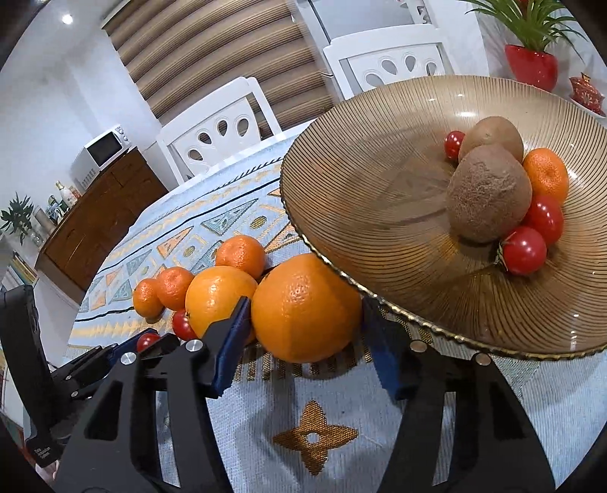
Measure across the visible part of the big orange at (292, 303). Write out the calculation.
True size ~ 5.1 cm
Opposite edges: (263, 279), (344, 347)
Size in pixels = sqrt((344 - 263)**2 + (347 - 279)**2) = 106 px
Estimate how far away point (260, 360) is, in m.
0.14
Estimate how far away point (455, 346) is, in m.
0.09
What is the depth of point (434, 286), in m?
0.12
